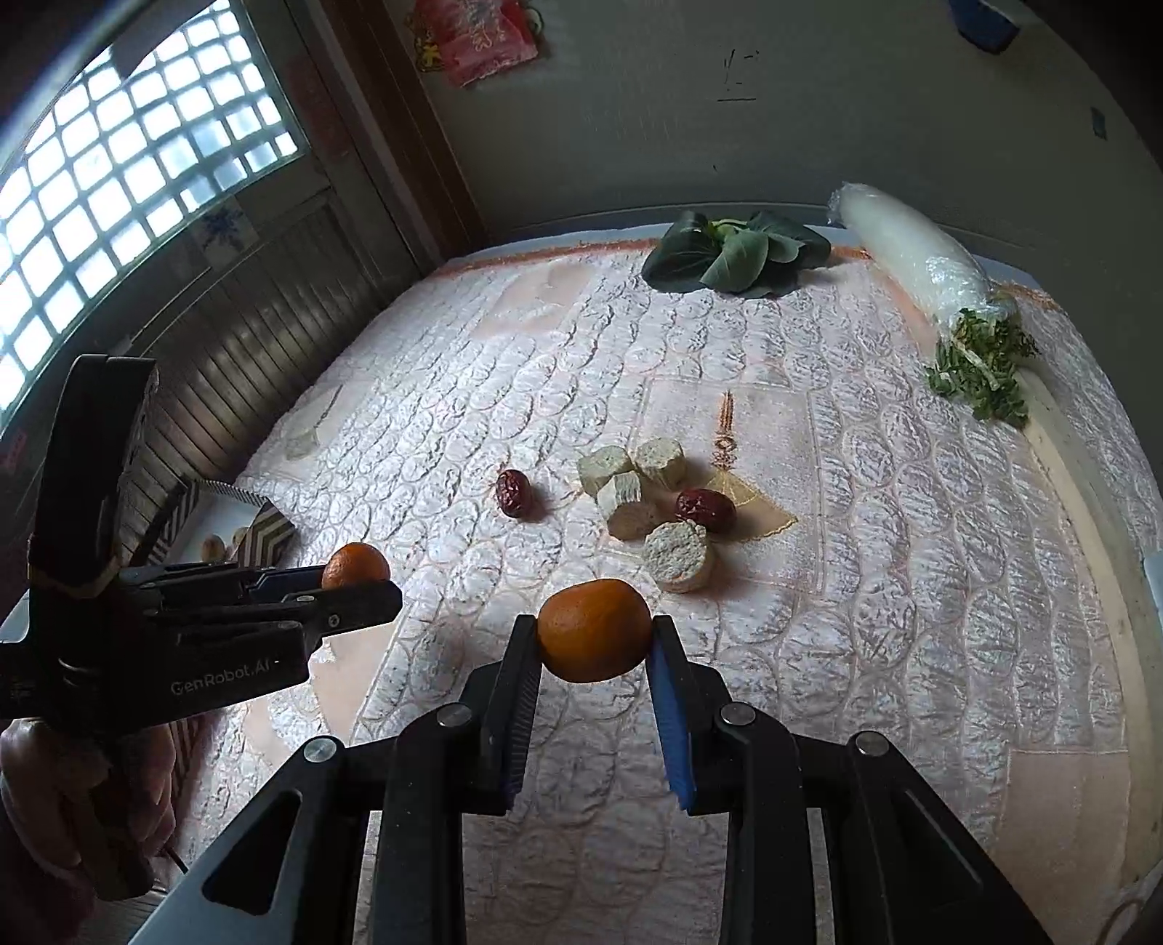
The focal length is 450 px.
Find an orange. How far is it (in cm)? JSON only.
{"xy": [595, 634], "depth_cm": 10.7}
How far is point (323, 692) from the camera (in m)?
0.202
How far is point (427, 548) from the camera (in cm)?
24.6
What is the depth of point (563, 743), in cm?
16.3
